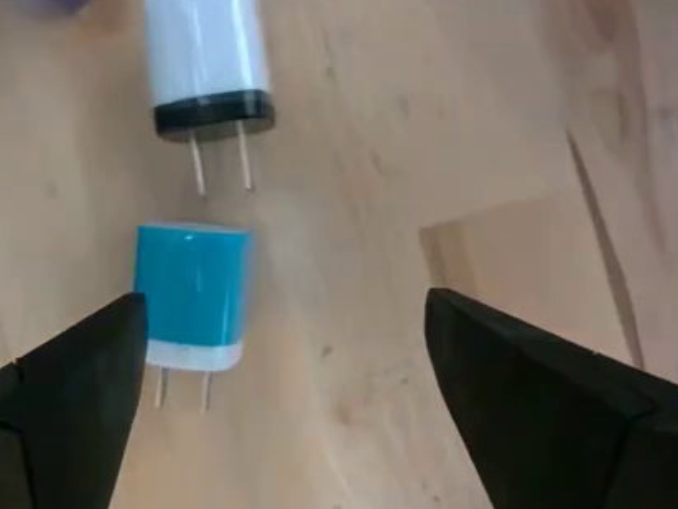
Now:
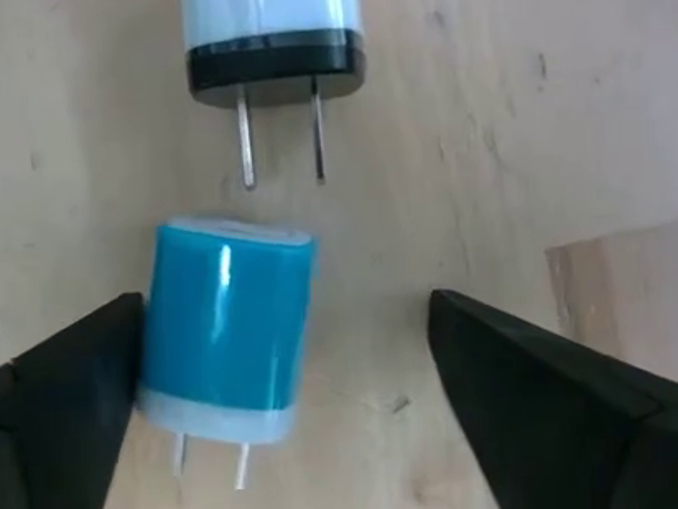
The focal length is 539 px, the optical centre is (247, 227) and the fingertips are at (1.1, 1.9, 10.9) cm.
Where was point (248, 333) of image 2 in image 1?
[205, 293]
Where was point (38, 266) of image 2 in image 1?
[56, 267]
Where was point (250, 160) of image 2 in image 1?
[202, 178]
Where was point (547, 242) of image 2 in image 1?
[418, 225]
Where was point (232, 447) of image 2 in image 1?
[197, 374]
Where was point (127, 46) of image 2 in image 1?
[113, 102]
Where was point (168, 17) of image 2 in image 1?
[139, 83]
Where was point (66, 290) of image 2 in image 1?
[78, 284]
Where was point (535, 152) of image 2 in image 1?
[404, 162]
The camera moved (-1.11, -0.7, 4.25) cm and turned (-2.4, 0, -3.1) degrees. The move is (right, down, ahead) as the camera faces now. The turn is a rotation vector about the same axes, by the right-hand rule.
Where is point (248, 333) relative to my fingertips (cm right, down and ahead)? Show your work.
In image 1: (205, 293)
Lens distortion: small
With the camera's turn undone = (205, 293) rotated by (2.4, 0, 3.1) degrees = (202, 268)
Disparity in y = 268 - 333 = -65 px
Pixels from centre = 268 - 227 = 41 px
Depth = (focal length * move down - pixels from centre * move ahead) / disparity = (539 * (-0.7) - 41 * 4.25) / (-65) = (-377.3 - 174.25) / (-65) = -551.55 / (-65) = 8.5 cm
Right of the camera = (x - centre x) * depth / focal length = (248 - 247) * 8.5 / 539 = 0.0 cm
Down from the camera = (y - centre y) * depth / focal length = (333 - 227) * 8.5 / 539 = 1.7 cm
Offset = (right, down, depth) - fingertips = (0.0, 1.7, 8.5) - (1.1, 1.9, 10.9) = (-1.1, -0.2, -2.4) cm
Between the fingers? maybe
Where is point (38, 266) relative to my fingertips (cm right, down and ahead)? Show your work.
In image 1: (56, 267)
Lens distortion: small
With the camera's turn undone = (56, 267) rotated by (2.4, 0, 3.1) degrees = (55, 234)
Disparity in y = 234 - 266 = -32 px
Pixels from centre = 234 - 227 = 7 px
Depth = (focal length * move down - pixels from centre * move ahead) / disparity = (539 * (-0.7) - 7 * 4.25) / (-32) = (-377.3 - 29.75) / (-32) = -407.05 / (-32) = 12.7 cm
Right of the camera = (x - centre x) * depth / focal length = (38 - 247) * 12.7 / 539 = -4.9 cm
Down from the camera = (y - centre y) * depth / focal length = (266 - 227) * 12.7 / 539 = 0.9 cm
Offset = (right, down, depth) - fingertips = (-4.9, 0.9, 12.7) - (1.1, 1.9, 10.9) = (-6.0, -1.0, 1.8) cm
Between the fingers? no
